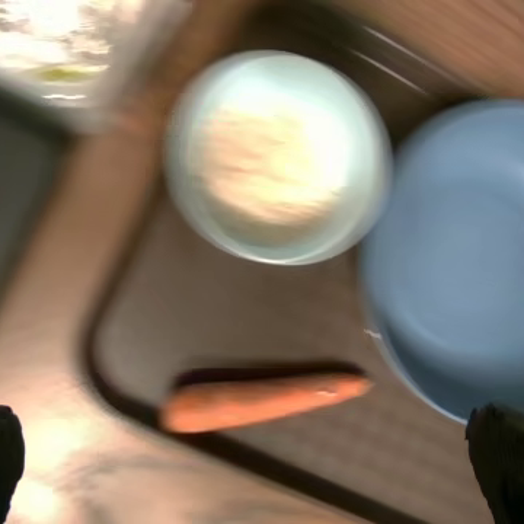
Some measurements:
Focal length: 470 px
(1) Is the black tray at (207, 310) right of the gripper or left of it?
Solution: Left.
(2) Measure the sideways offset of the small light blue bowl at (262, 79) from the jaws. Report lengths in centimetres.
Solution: Right 1.2 cm.
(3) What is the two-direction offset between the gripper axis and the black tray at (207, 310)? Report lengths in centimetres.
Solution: Left 2.2 cm / down 8.8 cm.
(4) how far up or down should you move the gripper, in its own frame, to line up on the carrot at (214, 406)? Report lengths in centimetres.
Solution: Down 12.3 cm.
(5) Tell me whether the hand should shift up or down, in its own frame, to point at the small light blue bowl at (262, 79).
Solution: Up.
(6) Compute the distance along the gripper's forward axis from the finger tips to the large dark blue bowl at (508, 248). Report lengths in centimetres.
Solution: 23.7 cm.
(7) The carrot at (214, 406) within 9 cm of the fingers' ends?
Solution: No.
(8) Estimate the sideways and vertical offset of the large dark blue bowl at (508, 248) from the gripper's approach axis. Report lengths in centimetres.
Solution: Right 19.1 cm / down 6.6 cm.
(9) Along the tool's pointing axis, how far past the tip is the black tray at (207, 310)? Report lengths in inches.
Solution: 7.4 in.
